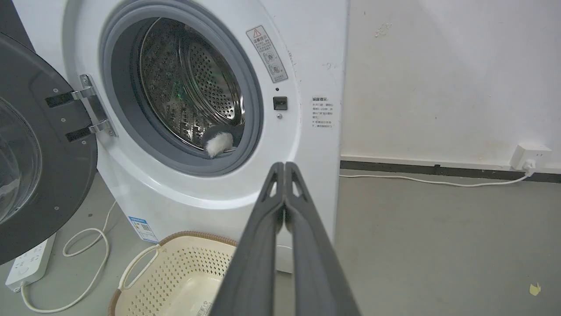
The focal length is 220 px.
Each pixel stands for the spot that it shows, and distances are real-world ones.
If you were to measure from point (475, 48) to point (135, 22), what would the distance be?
90.6cm

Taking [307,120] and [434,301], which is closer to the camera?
[307,120]

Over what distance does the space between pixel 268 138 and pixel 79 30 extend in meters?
0.405

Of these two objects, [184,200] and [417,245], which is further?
[417,245]

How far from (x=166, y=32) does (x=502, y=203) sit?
1125 mm

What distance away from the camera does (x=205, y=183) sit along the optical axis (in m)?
0.495

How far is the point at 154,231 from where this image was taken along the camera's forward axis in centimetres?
64.4

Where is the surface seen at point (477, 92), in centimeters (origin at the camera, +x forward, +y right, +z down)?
(69.1, 66.5, -21.2)

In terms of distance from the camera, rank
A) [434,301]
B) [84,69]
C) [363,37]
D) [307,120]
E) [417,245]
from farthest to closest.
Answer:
[363,37] > [417,245] > [434,301] > [84,69] > [307,120]

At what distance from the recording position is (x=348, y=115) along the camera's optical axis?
0.857 m

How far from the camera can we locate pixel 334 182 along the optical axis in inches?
14.56

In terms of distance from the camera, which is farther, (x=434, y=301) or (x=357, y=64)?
(x=357, y=64)

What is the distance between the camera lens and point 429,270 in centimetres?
55.7

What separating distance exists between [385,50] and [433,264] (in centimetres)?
67.3

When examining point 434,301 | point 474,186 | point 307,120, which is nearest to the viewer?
point 307,120

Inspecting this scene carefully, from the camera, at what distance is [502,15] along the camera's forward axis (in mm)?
578

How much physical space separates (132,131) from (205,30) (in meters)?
0.300

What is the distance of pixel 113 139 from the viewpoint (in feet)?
1.647

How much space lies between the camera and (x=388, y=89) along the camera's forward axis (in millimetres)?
766

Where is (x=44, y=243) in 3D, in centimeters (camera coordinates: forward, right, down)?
(71.6, -83.5, 31.3)

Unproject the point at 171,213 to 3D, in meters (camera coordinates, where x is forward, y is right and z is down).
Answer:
(0.566, -0.287, 0.154)

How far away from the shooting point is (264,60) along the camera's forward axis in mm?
318

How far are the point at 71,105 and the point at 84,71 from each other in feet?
0.252
